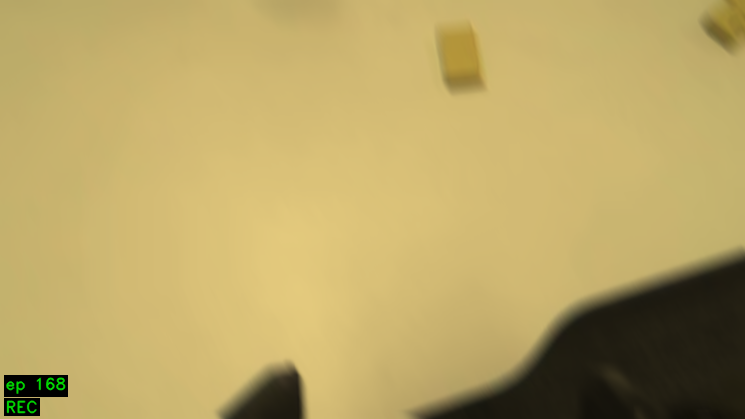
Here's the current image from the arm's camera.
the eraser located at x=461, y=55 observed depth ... 371 mm.
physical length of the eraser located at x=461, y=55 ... 35 mm.
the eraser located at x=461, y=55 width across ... 22 mm.
